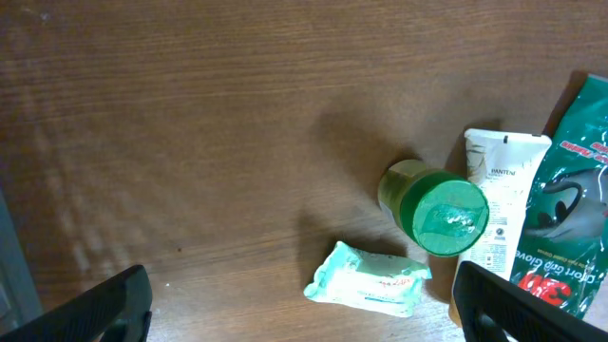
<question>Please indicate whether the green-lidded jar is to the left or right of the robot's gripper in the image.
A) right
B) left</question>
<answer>A) right</answer>
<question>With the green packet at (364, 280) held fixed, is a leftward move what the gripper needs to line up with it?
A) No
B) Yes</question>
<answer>A) No</answer>
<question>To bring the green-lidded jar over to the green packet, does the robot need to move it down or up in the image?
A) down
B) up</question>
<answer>A) down</answer>
